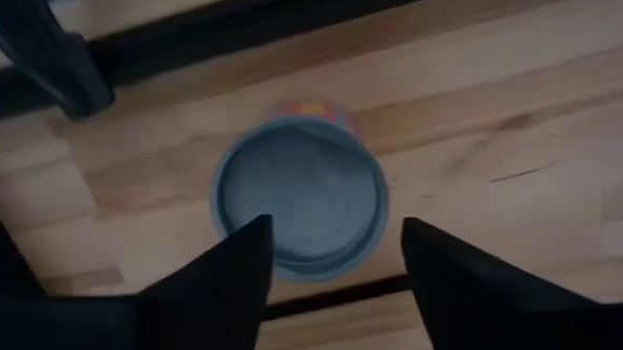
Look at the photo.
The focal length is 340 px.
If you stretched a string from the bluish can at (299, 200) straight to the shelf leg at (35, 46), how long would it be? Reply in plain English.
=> Straight-line distance, the bluish can at (299, 200) to the shelf leg at (35, 46): 11.1 centimetres.
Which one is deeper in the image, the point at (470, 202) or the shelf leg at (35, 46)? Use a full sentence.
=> Between the shelf leg at (35, 46) and the point at (470, 202), the greater distance from the camera belongs to the point at (470, 202).
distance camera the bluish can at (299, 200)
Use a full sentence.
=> Looking through the camera, the bluish can at (299, 200) is about 13.8 centimetres away.
